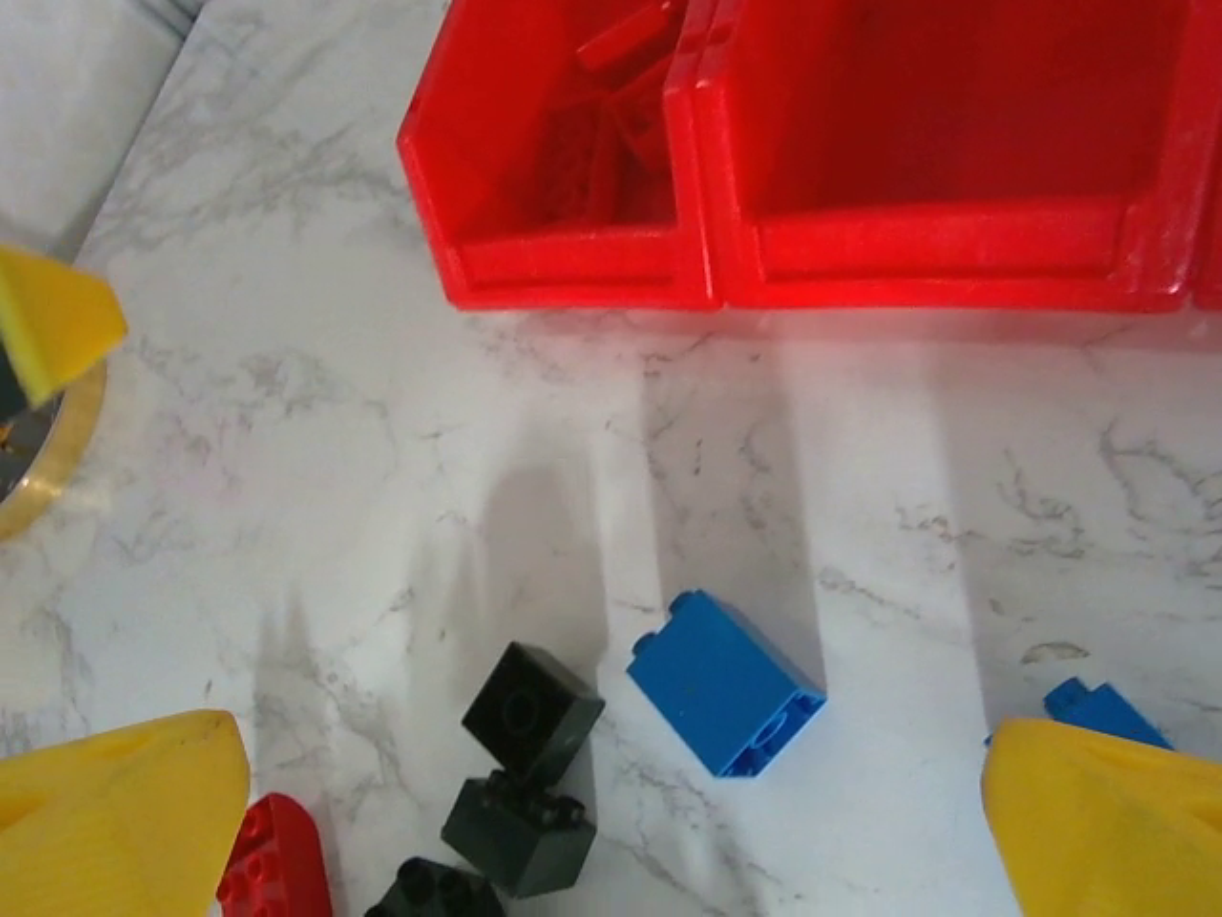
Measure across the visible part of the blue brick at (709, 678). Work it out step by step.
Actual size ≈ 4.9 cm
Edge pixels: (659, 631), (783, 748)
Size in pixels = sqrt((783 - 659)^2 + (748 - 631)^2) = 170 px
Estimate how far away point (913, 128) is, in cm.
25.8
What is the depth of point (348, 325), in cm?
38.3
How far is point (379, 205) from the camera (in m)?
0.407
